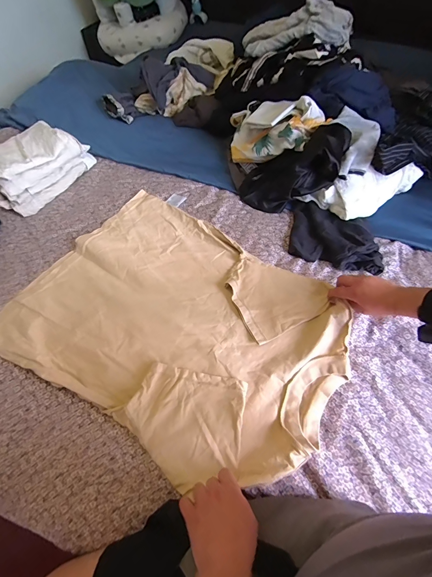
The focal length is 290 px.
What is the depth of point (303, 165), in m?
0.70
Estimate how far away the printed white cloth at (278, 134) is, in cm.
82.4
